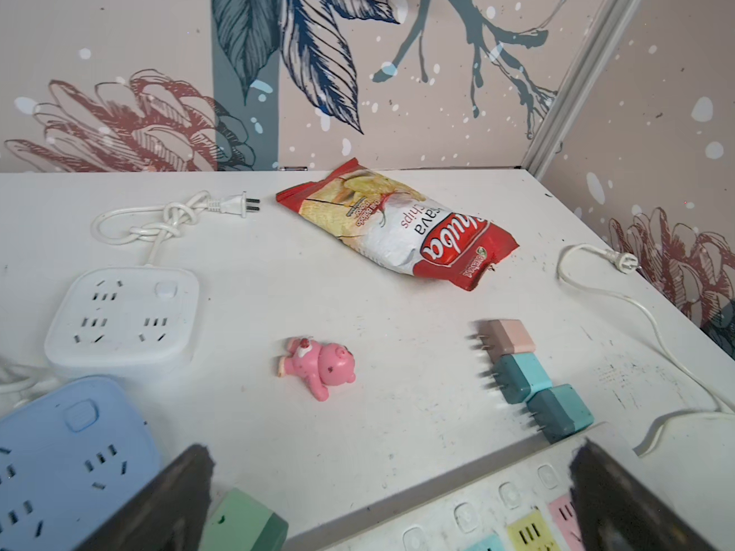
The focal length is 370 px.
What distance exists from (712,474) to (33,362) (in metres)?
0.63

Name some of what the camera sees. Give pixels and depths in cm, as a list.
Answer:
- blue socket block (30, 486): 23.8 cm

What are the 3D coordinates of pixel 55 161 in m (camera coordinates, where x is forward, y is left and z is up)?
(0.472, 0.376, 0.131)

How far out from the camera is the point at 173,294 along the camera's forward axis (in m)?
0.34

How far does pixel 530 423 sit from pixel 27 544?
1.224ft

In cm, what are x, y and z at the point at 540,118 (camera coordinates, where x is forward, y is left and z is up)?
(75.5, -37.0, 31.4)

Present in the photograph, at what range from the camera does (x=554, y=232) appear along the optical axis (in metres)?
0.63

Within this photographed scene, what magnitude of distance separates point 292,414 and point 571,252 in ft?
1.60

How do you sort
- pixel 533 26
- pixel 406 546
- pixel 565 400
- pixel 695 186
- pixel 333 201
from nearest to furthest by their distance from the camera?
1. pixel 406 546
2. pixel 565 400
3. pixel 333 201
4. pixel 695 186
5. pixel 533 26

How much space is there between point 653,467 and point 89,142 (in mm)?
715

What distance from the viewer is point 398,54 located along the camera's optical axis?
55.5cm

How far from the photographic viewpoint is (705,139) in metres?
0.53

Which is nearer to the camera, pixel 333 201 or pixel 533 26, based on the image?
pixel 333 201

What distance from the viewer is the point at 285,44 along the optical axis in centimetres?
48.6

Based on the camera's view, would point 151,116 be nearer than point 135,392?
No

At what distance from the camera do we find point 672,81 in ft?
1.83

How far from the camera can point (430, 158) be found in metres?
0.71

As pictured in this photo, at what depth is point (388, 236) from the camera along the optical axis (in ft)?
1.46
